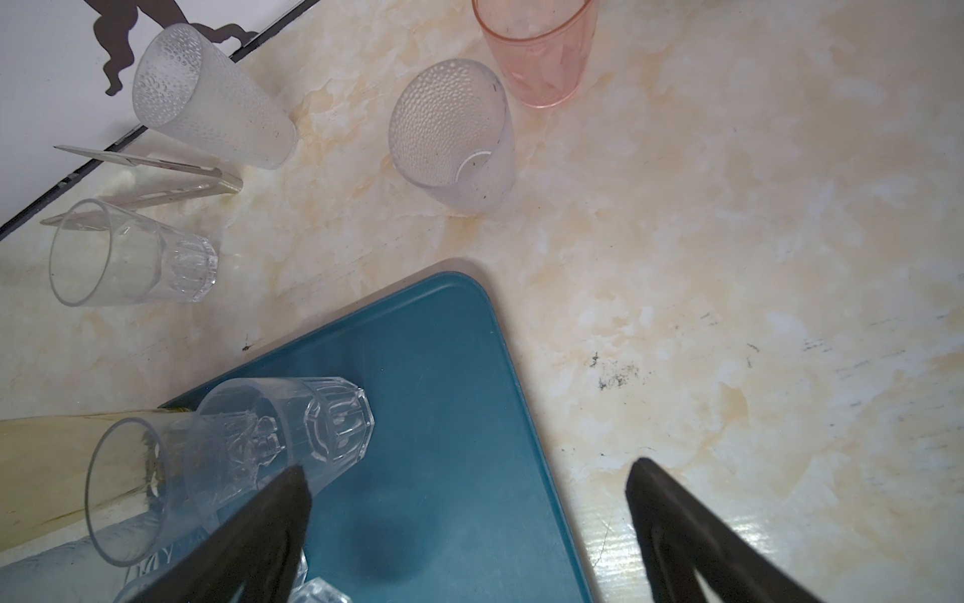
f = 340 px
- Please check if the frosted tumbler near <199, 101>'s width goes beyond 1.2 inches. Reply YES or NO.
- YES
